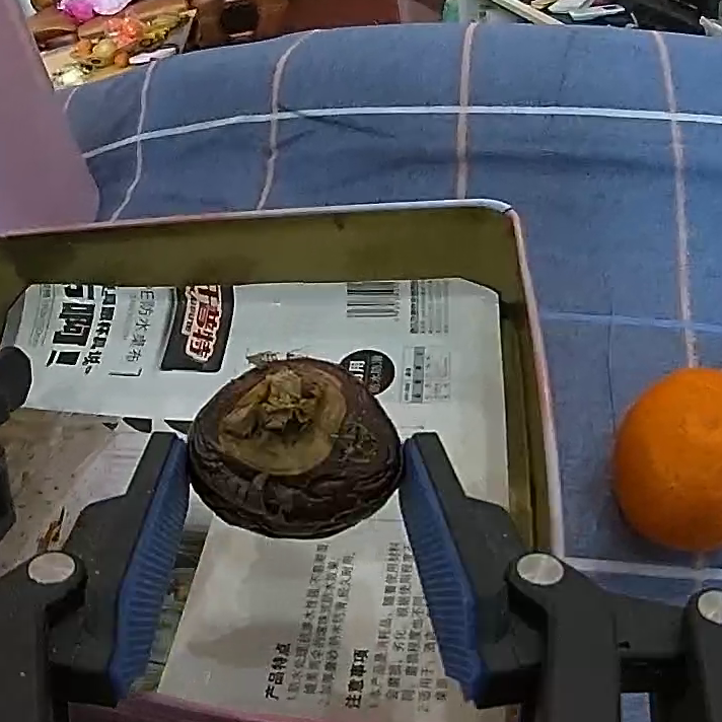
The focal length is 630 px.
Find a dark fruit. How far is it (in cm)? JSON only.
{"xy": [295, 451], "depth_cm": 10.7}
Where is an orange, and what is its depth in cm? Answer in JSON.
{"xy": [701, 442], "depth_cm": 11.7}
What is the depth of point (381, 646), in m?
0.127
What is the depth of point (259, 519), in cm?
10.6
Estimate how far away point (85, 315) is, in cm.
23.9
